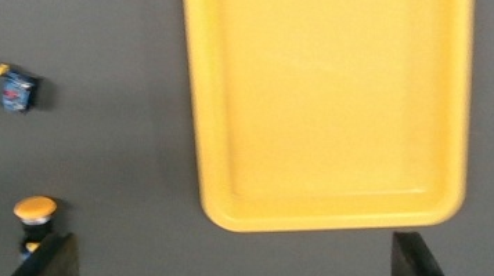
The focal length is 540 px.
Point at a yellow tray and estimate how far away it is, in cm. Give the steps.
Pixel: (331, 2)
Endpoints: (190, 66), (469, 56)
Apparent size = √((469 - 190)² + (66 - 56)²) = 279 px
Real size ≈ 26.7 cm
Distance from the camera = focal length × real size / apparent size = 540 × 26.7 / 279 = 51.7 cm
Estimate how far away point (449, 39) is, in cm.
51.6
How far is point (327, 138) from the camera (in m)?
0.562
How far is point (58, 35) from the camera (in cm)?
54.6
